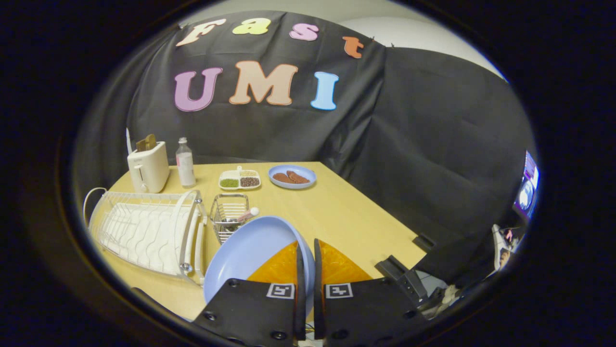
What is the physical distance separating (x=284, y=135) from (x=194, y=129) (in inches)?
21.19

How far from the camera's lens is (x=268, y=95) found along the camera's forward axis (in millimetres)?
741

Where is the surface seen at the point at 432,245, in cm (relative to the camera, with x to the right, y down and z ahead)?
(39.4, 24.0, 34.6)

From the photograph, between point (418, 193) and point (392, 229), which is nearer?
point (392, 229)

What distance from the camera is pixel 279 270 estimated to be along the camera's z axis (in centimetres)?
8.6

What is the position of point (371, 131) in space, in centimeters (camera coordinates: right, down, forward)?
(44.7, -40.0, 103.6)

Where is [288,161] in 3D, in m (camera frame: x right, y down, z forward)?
(-0.128, -0.128, 0.960)

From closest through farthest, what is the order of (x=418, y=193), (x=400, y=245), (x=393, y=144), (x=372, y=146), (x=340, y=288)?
(x=340, y=288) → (x=400, y=245) → (x=418, y=193) → (x=393, y=144) → (x=372, y=146)

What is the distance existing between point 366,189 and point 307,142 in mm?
560

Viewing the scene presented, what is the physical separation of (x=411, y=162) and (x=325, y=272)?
94.8 cm

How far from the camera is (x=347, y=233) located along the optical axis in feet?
1.342

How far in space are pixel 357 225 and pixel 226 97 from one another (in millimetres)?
919

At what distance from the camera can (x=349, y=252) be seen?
13.46 inches

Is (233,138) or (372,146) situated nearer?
(233,138)

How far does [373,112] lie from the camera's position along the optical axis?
1.011 meters

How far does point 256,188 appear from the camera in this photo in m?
0.560

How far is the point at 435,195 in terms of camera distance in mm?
666

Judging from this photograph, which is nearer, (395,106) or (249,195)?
(249,195)

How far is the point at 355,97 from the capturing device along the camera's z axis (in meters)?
0.889

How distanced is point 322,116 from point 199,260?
989mm

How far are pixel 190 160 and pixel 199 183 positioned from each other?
0.393 feet

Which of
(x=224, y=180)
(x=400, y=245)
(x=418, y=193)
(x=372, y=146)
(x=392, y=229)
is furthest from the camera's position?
(x=372, y=146)

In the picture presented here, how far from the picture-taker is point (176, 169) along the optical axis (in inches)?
21.89
